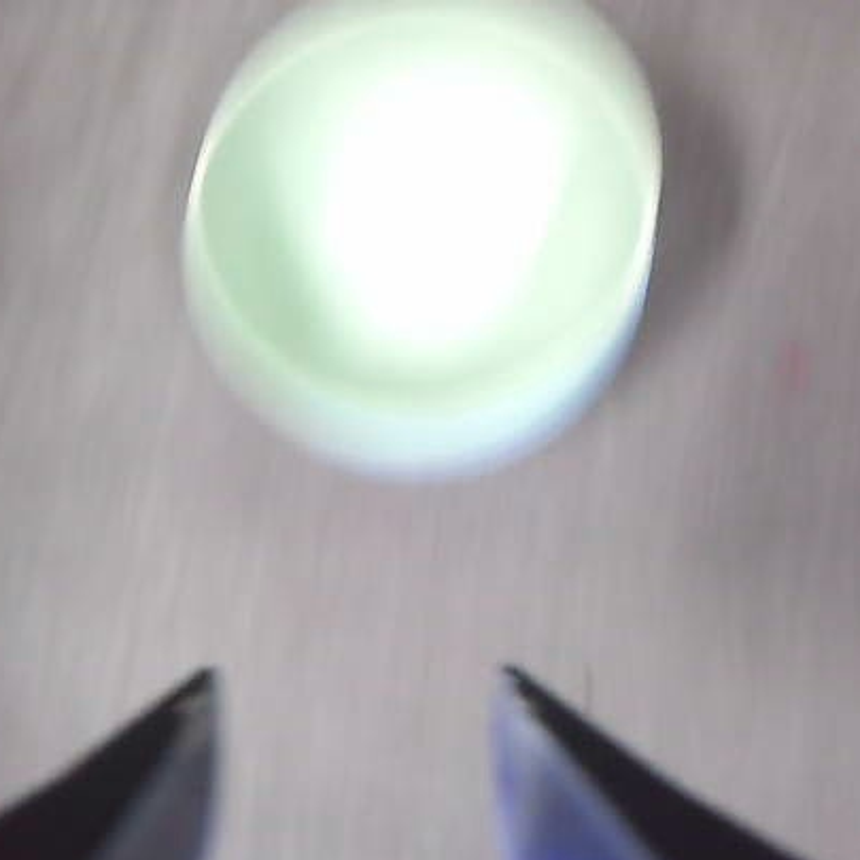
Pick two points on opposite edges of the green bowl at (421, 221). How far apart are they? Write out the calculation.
Real size ≈ 13.5 cm
Opposite edges: (185, 237), (652, 237)
Size in the image = 652 - 185 = 467 px
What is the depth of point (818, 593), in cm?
30.8
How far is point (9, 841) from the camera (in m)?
0.085
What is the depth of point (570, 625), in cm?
32.7
